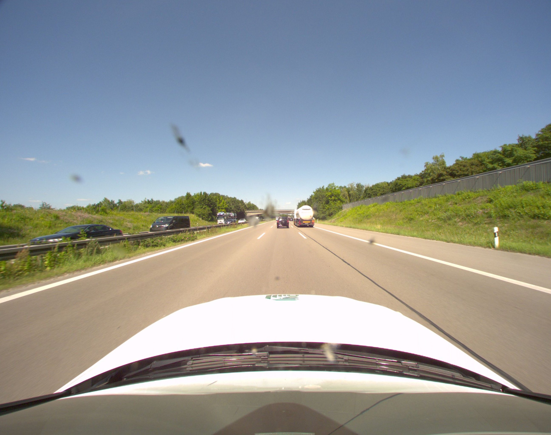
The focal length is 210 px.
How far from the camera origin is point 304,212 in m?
30.8

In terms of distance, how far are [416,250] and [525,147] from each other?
47329 mm

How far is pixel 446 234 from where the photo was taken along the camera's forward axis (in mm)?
15635

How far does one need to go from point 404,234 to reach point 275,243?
11.7 metres

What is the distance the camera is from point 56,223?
2829cm

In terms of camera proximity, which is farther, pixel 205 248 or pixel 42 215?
pixel 42 215

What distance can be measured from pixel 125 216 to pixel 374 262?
50650mm

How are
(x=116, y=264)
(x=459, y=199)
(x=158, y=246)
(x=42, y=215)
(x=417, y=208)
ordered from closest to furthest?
(x=116, y=264)
(x=158, y=246)
(x=459, y=199)
(x=417, y=208)
(x=42, y=215)

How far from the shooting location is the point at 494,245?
9977 mm

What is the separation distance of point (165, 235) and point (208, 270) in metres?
8.85

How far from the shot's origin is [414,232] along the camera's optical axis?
16.4m

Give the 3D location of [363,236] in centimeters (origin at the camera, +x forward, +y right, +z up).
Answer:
(1654, 672, -159)

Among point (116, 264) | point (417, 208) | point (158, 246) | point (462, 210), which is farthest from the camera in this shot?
point (417, 208)

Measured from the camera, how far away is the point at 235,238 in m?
15.8

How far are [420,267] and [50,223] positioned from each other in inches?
1595

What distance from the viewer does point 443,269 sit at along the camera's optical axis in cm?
587

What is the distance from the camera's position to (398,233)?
59.1 feet

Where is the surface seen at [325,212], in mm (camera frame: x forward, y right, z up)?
(68136, 15179, 1324)

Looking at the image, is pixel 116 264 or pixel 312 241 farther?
pixel 312 241

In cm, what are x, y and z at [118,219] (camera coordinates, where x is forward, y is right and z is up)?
(3976, -3099, -55)

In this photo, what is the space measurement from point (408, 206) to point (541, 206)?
15825 millimetres

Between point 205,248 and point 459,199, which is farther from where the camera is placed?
point 459,199

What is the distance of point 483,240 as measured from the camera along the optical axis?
1066 centimetres
